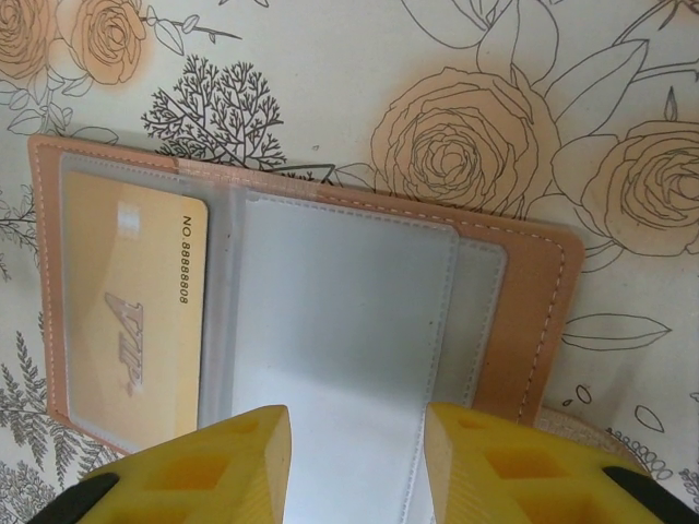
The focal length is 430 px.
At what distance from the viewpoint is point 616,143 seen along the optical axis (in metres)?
0.083

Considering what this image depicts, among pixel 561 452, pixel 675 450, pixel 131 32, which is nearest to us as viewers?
pixel 561 452

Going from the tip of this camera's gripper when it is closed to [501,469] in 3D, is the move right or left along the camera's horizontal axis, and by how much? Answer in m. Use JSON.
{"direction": "right", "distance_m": 0.024}

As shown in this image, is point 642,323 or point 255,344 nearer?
point 642,323

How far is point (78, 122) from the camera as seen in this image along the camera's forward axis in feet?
0.435

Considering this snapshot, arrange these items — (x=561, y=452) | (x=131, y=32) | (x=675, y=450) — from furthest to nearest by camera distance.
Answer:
(x=131, y=32) → (x=675, y=450) → (x=561, y=452)

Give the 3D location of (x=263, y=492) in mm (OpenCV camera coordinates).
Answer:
(-14, 37, 68)

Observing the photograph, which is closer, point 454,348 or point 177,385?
point 454,348

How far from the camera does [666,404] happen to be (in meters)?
0.088

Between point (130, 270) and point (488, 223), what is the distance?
0.350 ft

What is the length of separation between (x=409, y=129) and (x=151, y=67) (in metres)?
0.077

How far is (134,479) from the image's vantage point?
2.43 inches

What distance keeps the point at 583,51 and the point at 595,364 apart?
64 mm

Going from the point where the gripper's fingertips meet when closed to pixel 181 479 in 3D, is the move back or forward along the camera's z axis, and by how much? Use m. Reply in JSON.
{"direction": "back", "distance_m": 0.023}

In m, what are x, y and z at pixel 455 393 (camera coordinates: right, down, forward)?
(0.025, 0.032, 0.104)

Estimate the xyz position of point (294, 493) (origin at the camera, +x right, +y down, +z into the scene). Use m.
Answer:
(-0.018, 0.070, 0.128)

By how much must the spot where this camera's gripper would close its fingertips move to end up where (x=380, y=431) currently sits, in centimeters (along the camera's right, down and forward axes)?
(0.6, 1.0, 2.1)

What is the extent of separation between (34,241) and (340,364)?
0.122 meters

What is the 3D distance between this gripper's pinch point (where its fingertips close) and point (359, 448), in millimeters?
29

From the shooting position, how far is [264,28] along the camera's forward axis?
0.342ft

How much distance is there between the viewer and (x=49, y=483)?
0.178m

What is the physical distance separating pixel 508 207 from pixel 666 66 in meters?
0.037

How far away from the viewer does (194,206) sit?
117 mm

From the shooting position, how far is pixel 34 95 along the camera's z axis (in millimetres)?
137

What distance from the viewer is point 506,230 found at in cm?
9.3

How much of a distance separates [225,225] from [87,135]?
0.187 feet

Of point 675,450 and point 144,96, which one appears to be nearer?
point 675,450
